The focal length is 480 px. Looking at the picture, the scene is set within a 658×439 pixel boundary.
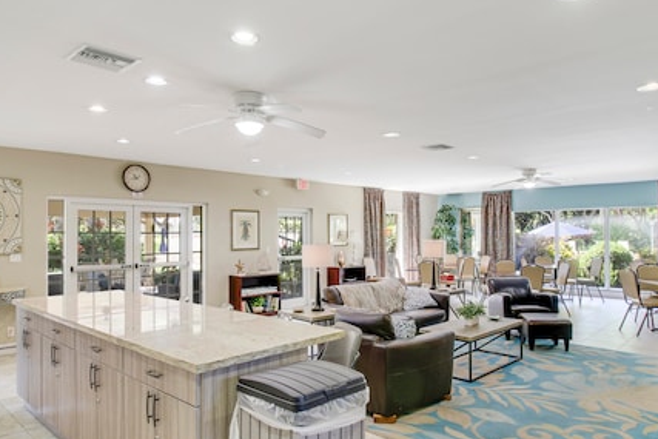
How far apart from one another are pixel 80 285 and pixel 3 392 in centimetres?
214

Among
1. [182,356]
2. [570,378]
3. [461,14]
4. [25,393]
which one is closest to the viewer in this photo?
[182,356]

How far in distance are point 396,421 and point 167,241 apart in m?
4.86

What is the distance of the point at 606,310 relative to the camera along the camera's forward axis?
873cm

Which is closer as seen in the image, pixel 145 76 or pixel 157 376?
pixel 157 376

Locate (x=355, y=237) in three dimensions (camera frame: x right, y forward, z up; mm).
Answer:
(554, 10255, -410)

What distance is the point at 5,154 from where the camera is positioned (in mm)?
5604

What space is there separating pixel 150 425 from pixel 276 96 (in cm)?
239

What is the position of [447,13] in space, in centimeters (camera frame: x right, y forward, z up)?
(56, 233, 97)

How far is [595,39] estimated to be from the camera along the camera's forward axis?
2625 millimetres

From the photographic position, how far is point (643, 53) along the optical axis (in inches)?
111

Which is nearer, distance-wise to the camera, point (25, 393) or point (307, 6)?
point (307, 6)

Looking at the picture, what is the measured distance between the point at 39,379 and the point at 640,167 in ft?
27.9

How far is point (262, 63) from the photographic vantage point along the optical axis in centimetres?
297

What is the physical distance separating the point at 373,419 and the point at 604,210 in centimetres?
907

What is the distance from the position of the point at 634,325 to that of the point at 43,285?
834 cm

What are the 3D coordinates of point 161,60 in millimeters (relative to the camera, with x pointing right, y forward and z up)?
(-1002, 2917, 939)

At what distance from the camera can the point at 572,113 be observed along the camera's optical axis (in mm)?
4201

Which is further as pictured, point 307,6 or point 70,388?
point 70,388

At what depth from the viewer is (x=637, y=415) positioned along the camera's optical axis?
12.2 feet

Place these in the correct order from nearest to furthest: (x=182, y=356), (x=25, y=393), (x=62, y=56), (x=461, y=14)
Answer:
1. (x=182, y=356)
2. (x=461, y=14)
3. (x=62, y=56)
4. (x=25, y=393)

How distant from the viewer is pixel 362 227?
10.5 m

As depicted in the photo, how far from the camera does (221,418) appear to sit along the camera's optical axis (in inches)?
78.2
